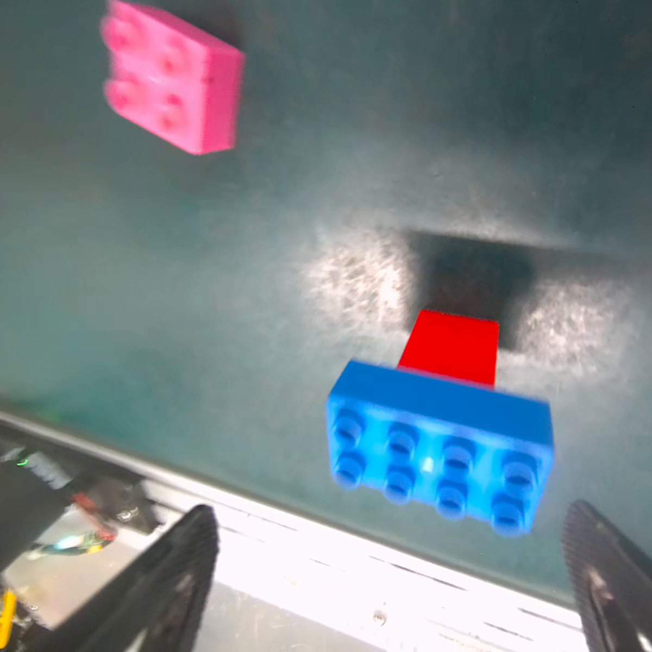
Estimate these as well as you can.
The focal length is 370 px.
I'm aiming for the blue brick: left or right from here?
Right.

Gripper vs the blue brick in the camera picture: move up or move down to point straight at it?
Up.

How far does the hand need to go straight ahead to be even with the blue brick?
16 mm.

